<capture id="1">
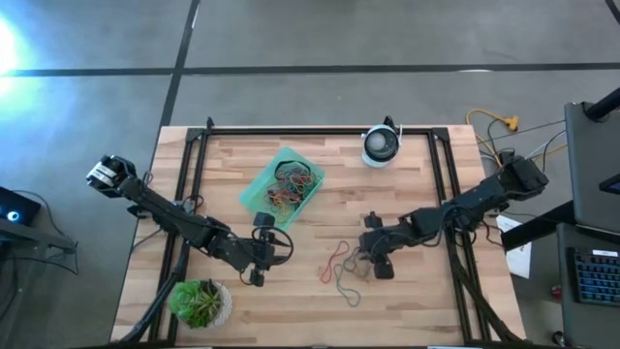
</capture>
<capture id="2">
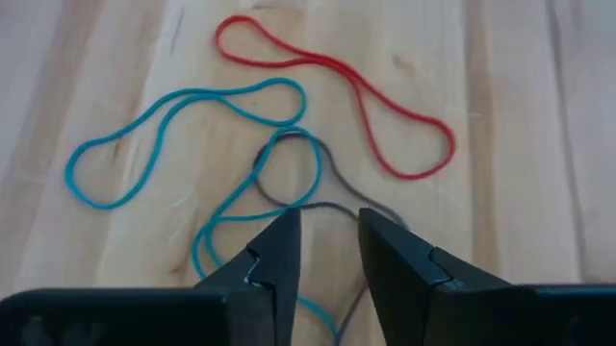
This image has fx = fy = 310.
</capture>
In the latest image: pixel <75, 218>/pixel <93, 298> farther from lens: pixel <75, 218>
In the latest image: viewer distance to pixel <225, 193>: 0.157 metres
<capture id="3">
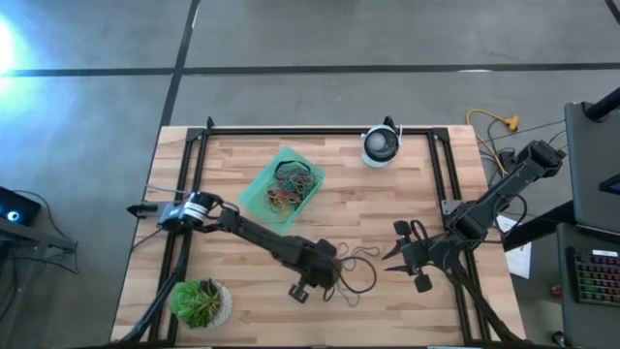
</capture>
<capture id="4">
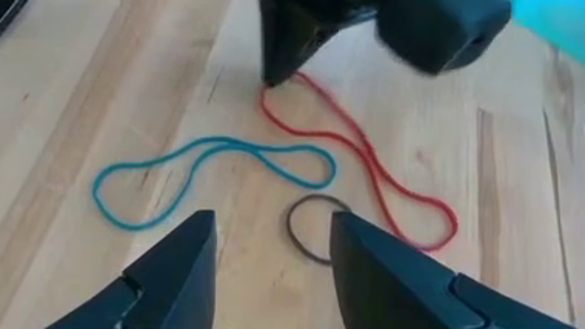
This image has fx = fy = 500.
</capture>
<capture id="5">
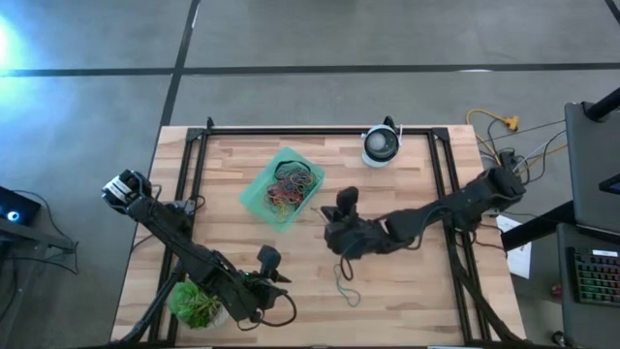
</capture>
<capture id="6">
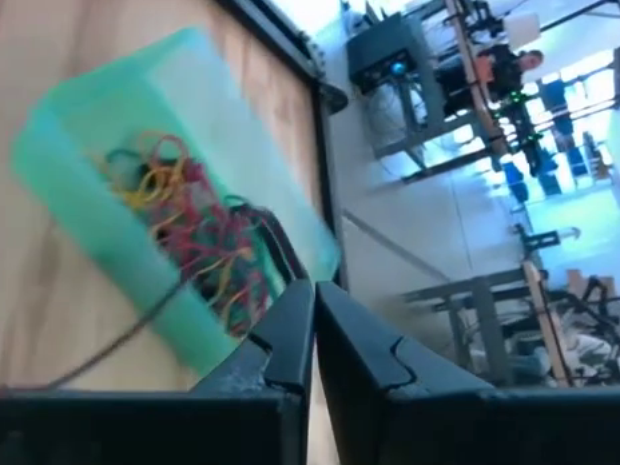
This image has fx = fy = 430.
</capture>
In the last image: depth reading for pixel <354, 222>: 2.836 metres
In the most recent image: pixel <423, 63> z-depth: 3.400 metres
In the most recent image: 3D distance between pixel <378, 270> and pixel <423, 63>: 1.680 metres
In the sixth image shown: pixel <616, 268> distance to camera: 4.316 metres
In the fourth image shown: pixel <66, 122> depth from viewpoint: 0.285 metres
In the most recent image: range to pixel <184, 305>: 0.280 metres
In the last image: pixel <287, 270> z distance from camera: 0.422 metres
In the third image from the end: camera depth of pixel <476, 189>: 0.299 metres
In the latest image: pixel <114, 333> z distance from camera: 0.284 metres
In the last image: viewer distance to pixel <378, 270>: 2.927 metres
